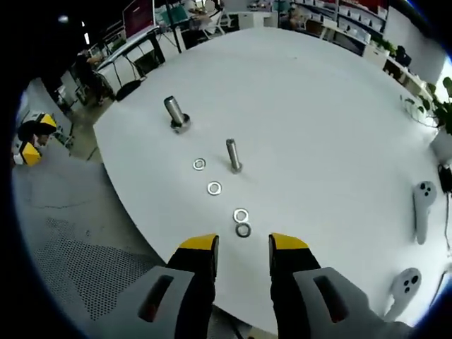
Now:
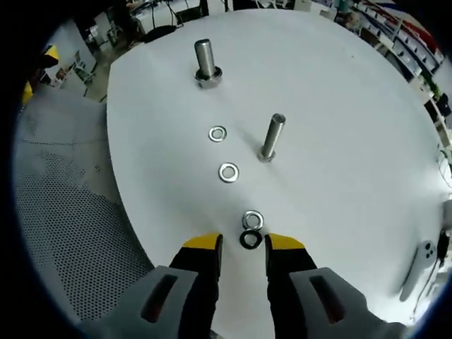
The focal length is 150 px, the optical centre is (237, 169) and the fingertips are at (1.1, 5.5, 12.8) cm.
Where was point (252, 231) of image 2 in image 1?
[243, 223]
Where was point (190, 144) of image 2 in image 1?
[181, 177]
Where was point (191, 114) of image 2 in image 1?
[175, 155]
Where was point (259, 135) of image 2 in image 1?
[228, 156]
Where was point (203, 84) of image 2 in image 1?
[179, 130]
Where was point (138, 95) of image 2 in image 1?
[129, 150]
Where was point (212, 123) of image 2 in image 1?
[194, 158]
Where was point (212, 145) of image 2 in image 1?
[197, 173]
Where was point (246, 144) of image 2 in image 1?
[221, 165]
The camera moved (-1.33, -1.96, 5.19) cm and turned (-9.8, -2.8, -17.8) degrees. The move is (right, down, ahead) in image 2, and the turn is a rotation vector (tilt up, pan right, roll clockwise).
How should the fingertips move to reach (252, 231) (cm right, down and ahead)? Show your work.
In image 1: (243, 223)
Lens distortion: small
Without the rotation = (243, 223) rotated by (9.8, 2.8, 17.8) degrees = (238, 196)
Shift in y = 196 - 231 = -35 px
Pixels from centre = 196 - 169 = 27 px
Depth = (focal length * move down - pixels from centre * move ahead) / shift = (150 * (-1.96) - 27 * 5.19) / (-35) = (-294 - 140.13) / (-35) = -434.13 / (-35) = 12.4 cm
Right of the camera ≈ 1.3 cm
Down from the camera ≈ 5.4 cm
Offset = (right, down, depth) - fingertips = (1.3, 5.4, 12.4) - (1.1, 5.5, 12.8) = (0.2, -0.1, -0.4) cm
Between the fingers? yes
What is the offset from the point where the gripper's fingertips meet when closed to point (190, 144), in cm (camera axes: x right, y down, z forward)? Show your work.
In image 1: (181, 177)
Lens distortion: small
Without the rotation = (181, 177) rotated by (9.8, 2.8, 17.8) degrees = (193, 135)
Shift in y = 135 - 144 = -9 px, too small to triangulate
Depth by eye ≈ 15.1 cm
Right of the camera ≈ -5.0 cm
Down from the camera ≈ -2.7 cm
Offset = (right, down, depth) - fingertips = (-5.0, -2.7, 15.1) - (1.1, 5.5, 12.8) = (-6.1, -8.2, 2.3) cm
Between the fingers? no
